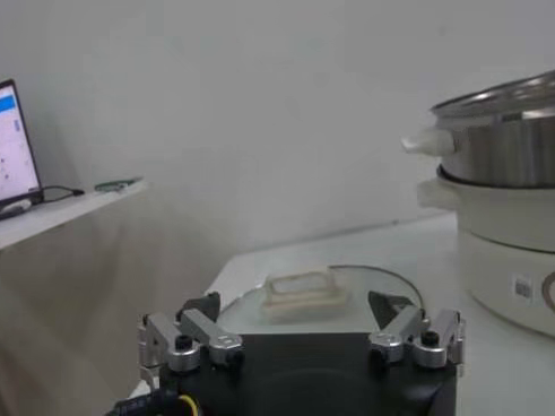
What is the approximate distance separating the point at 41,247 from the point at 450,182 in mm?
924

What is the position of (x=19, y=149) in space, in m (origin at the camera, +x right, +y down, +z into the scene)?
(-0.527, -0.119, 0.750)

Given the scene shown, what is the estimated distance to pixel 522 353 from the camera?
0.329 metres

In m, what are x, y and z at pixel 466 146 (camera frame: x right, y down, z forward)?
(0.176, -0.057, 0.347)

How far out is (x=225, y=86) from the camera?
719 millimetres

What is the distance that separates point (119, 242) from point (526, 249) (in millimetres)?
791

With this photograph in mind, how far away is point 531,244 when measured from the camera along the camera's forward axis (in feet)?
1.039

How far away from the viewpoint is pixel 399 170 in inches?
27.78

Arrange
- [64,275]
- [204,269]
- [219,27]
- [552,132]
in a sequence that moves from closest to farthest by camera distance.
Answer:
[552,132] < [219,27] < [204,269] < [64,275]

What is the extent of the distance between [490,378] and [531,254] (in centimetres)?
11.1

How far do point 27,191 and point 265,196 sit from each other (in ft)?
1.609

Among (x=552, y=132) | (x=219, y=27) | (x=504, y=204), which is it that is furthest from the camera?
(x=219, y=27)

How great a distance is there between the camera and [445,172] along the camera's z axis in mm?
405

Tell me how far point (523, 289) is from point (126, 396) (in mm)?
994

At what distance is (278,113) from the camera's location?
71.5 cm

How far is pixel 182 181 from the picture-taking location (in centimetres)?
78.8

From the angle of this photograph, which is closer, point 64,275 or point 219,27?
point 219,27

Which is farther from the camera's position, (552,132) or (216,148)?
(216,148)

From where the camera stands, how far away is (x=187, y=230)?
0.817 meters

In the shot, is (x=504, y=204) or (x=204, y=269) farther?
(x=204, y=269)

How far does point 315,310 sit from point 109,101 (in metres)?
0.605

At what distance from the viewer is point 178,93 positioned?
73.8cm

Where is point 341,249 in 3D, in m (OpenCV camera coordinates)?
(0.117, 0.075, 0.677)
